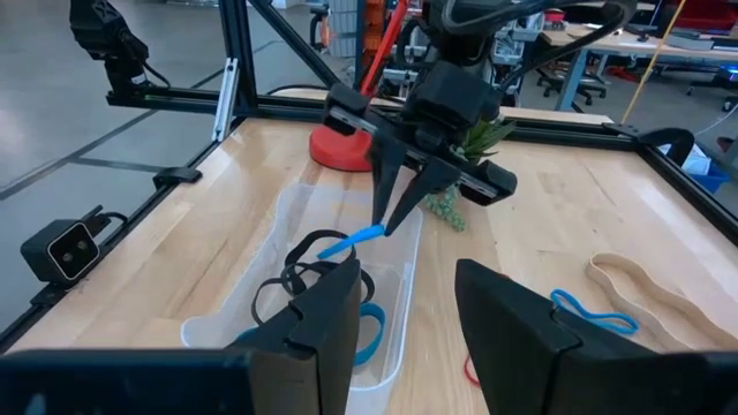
Report fingertip-to-small green plant near (488, 133) range.
The Euclidean distance from the gripper fingertips to the small green plant near (488, 133) is 41.1cm.
